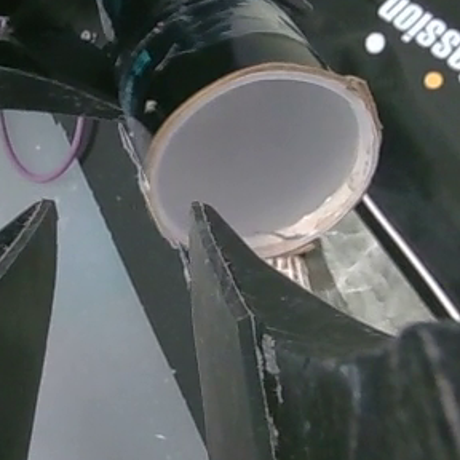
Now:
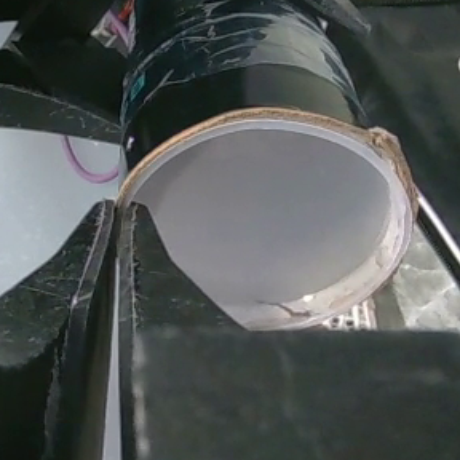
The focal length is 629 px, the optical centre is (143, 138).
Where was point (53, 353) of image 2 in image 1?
on the gripper
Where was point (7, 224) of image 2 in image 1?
out of view
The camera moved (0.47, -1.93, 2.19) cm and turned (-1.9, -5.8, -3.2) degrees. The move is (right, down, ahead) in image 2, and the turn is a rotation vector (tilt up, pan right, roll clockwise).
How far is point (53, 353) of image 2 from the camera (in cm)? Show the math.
In image 1: it moves with the camera, so can't triangulate
Depth by eye ≈ 6.5 cm
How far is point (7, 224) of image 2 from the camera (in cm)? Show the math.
In image 1: out of view, so can't triangulate
Depth by eye ≈ 64.2 cm
